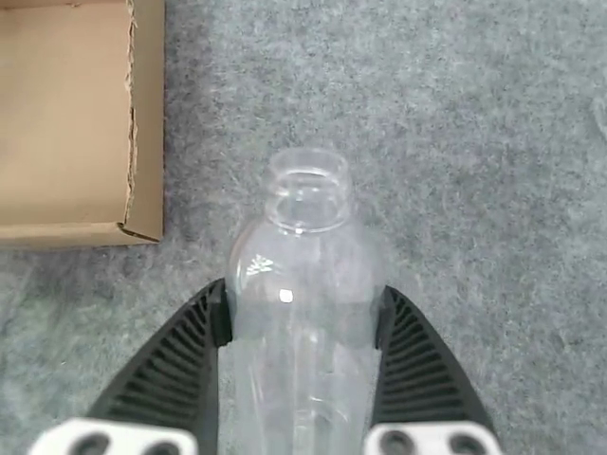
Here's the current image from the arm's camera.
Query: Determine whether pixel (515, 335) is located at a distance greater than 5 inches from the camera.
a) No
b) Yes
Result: b)
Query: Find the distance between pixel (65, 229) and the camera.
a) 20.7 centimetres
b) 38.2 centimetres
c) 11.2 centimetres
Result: a)
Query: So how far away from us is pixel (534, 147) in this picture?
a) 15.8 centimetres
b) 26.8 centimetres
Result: b)
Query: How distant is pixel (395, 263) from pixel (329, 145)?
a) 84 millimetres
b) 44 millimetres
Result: a)
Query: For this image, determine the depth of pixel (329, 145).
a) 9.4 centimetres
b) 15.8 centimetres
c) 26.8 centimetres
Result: c)
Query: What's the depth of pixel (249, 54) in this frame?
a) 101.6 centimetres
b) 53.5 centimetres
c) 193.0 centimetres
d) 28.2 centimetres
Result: d)
